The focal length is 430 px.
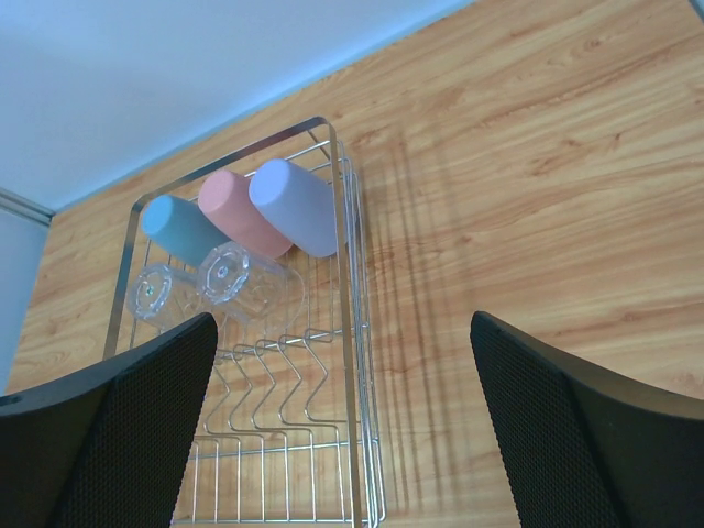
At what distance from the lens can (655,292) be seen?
342 millimetres

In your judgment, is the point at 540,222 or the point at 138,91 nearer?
the point at 540,222

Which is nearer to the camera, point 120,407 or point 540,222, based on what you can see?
point 120,407

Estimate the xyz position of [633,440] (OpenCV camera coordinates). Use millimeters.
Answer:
(45, 28, 66)

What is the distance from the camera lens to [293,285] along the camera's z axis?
0.524 metres

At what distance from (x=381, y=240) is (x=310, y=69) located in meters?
0.344

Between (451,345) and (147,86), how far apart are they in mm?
612

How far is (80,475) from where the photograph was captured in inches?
2.87

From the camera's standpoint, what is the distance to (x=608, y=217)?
0.380 m

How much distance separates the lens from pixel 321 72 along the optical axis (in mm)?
658

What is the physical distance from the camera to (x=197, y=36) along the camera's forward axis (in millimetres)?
604

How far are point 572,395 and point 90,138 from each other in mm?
881

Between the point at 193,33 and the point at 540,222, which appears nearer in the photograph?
the point at 540,222

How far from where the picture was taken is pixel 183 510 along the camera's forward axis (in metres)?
0.479

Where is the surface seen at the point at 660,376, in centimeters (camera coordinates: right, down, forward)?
(23.8, 8.7, 32.0)

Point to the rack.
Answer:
(352,363)

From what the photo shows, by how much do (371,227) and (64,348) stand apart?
0.578 metres

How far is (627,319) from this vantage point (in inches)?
13.54
